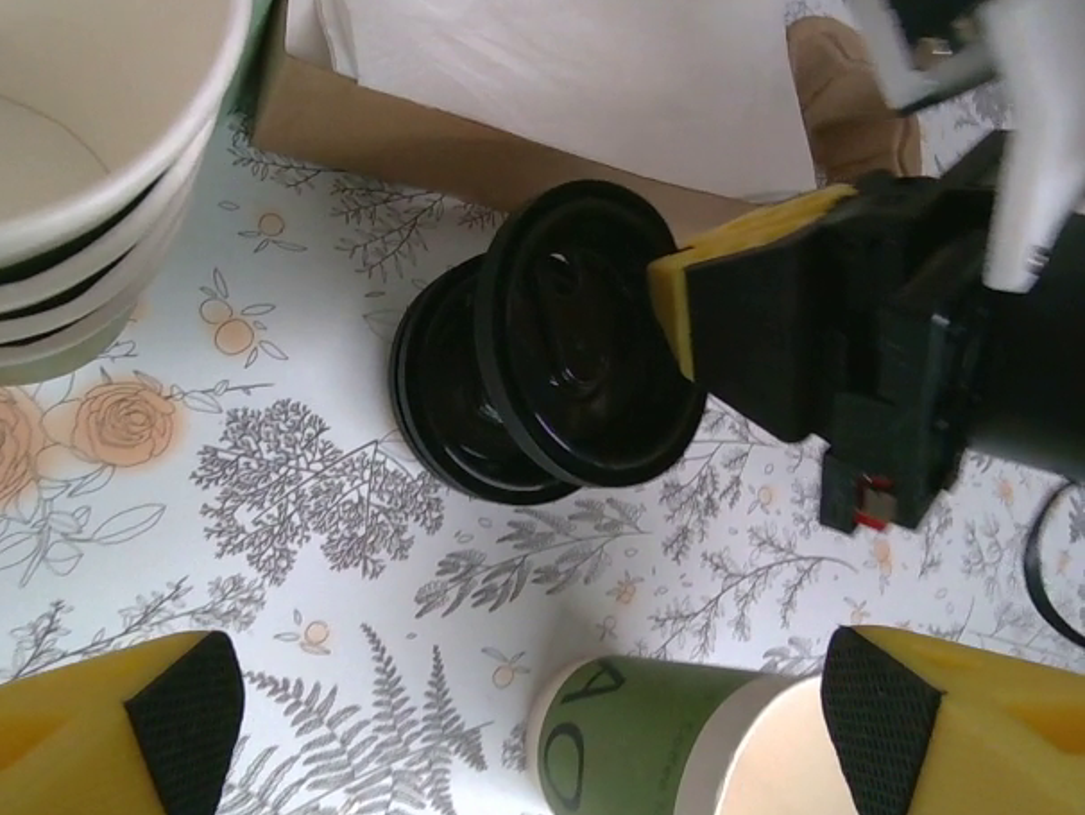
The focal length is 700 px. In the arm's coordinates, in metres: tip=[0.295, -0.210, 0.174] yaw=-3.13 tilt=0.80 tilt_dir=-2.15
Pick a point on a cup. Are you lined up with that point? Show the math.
Cup: at (645, 746)
Spot straight below the gripper: (288, 592)
Gap right in the image: about 0.088 m
Gap up in the image: about -0.043 m
Image right, in the arm's axes = (cos(yaw), sin(yaw)) = (cos(-3.13), sin(-3.13)) = (-1.000, -0.012)
Image up, in the arm's axes = (-sin(yaw), cos(yaw)) = (0.012, -1.000)
Move = gap right * image right + gap up * image up = 0.088 * (-1.000, -0.012) + (-0.043) * (0.012, -1.000) = (-0.089, 0.042) m
New position = tip + move = (0.295, -0.210) + (-0.089, 0.042) = (0.206, -0.168) m
Distance to move = sqrt((-0.089)^2 + 0.042^2) = 0.098 m
Lined up (within 0.02 m)? 0.098 >= 0.02, so no
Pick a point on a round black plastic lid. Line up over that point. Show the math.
Round black plastic lid: at (586, 386)
Spot straight below the gripper: (288, 592)
Gap right in the image: about 0.066 m
Gap up in the image: about 0.059 m
Image right, in the arm's axes = (cos(yaw), sin(yaw)) = (cos(-3.13), sin(-3.13)) = (-1.000, -0.012)
Image up, in the arm's axes = (-sin(yaw), cos(yaw)) = (0.012, -1.000)
Move = gap right * image right + gap up * image up = 0.066 * (-1.000, -0.012) + 0.059 * (0.012, -1.000) = (-0.065, -0.060) m
New position = tip + move = (0.295, -0.210) + (-0.065, -0.060) = (0.230, -0.270) m
Distance to move = sqrt((-0.065)^2 + (-0.060)^2) = 0.088 m
Lined up before moving (within 0.02 m)? 0.088 >= 0.02, so no
